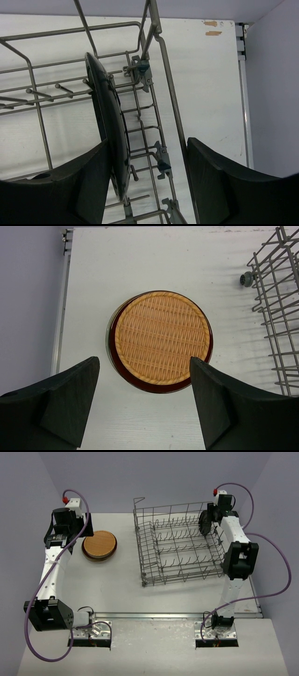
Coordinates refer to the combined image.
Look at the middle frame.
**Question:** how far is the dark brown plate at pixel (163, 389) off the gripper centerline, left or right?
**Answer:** 1.2 inches right.

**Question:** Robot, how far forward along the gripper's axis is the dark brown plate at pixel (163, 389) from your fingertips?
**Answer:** 2.4 inches.

